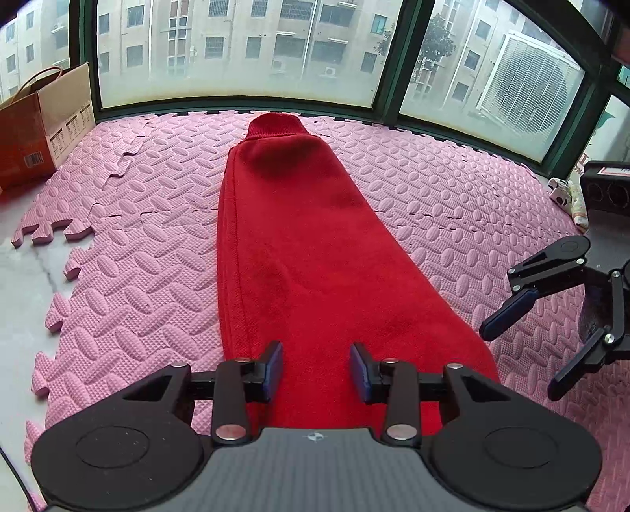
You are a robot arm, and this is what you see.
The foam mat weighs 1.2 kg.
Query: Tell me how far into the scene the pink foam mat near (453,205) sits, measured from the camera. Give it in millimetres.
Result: approximately 357 millimeters
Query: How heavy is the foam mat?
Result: 1.2 kg
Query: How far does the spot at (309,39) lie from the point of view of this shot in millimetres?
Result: approximately 399 millimeters
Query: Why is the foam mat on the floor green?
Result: It's pink, not green.
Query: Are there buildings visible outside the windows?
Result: Yes, several pale buildings.
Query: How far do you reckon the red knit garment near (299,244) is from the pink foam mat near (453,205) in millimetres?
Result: approximately 258 millimeters
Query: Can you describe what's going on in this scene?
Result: A folded red piece of clothing lies on a textured pink foam mat, with a black and grey gripper in the foreground and another gripper at the right. Behind the mat are dark-framed windows looking out on pale buildings, and a paper bag stands at the left.
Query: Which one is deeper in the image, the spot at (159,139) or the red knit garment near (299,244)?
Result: the spot at (159,139)
